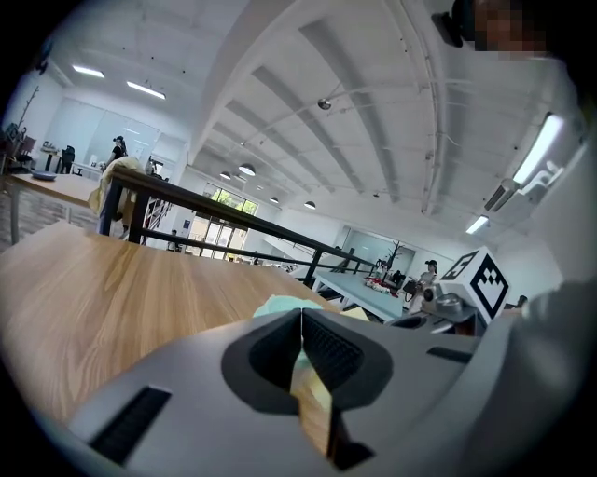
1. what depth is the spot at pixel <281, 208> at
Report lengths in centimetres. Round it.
The spot at pixel <281, 208> sits 713 centimetres from the camera.
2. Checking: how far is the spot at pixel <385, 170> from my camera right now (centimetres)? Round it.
The spot at pixel <385, 170> sits 330 centimetres from the camera.
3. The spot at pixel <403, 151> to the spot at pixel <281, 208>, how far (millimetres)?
The vector from the spot at pixel <403, 151> to the spot at pixel <281, 208> has a length of 5738 millimetres.
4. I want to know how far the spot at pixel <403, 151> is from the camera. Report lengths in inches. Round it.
Looking through the camera, the spot at pixel <403, 151> is about 98 inches away.
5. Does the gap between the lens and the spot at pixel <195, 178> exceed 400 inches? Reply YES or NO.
NO
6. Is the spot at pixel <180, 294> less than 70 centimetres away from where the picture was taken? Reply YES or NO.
YES
